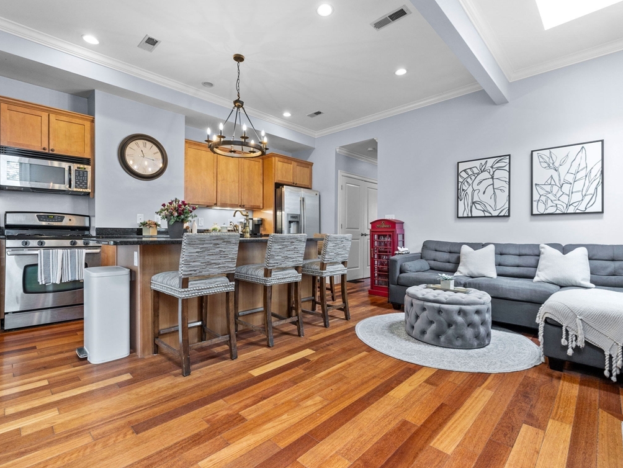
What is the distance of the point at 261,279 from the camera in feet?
8.88

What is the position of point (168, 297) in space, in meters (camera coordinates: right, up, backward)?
(-1.21, -0.53, -2.58)

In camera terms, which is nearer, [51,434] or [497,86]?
[51,434]

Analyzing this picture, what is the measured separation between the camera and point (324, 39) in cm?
329

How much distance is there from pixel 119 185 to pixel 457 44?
418 cm

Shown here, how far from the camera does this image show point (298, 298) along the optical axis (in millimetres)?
2988

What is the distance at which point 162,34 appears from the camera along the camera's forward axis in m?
3.17

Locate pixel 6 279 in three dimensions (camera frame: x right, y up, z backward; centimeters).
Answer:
(-310, -46, -309)

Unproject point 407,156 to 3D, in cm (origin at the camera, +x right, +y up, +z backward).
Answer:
(156, 125, -498)

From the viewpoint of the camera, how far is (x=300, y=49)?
3457mm

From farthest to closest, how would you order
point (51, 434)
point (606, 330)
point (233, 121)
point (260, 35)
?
1. point (233, 121)
2. point (260, 35)
3. point (606, 330)
4. point (51, 434)

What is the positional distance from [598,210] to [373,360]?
3.10 metres

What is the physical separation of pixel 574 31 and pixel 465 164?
1.70 meters

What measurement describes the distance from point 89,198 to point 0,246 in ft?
3.79

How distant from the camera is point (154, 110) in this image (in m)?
4.37

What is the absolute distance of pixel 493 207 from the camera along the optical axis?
161 inches

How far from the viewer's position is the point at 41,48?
10.7ft

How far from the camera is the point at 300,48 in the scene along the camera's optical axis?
11.3ft

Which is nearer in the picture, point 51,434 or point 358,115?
point 51,434

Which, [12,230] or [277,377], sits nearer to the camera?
[277,377]

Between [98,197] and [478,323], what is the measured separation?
446 cm

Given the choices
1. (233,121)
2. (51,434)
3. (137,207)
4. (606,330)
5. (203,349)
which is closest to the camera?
(51,434)

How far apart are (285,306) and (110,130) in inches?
126
